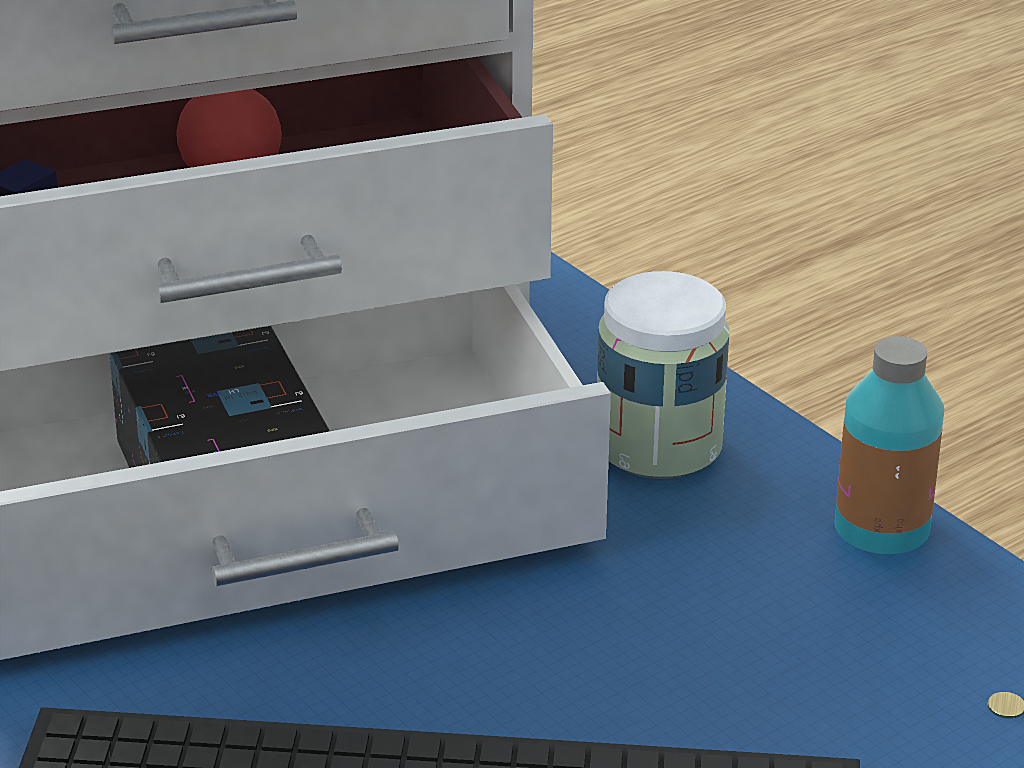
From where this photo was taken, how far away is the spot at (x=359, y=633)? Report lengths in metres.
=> 1.45
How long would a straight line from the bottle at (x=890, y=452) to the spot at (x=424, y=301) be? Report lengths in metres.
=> 0.33
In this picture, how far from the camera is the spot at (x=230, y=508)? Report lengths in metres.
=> 1.40
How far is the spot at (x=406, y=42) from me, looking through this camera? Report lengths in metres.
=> 1.49
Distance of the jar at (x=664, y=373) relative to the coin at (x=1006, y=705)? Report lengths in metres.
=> 0.28
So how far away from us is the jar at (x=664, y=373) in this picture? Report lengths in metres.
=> 1.53
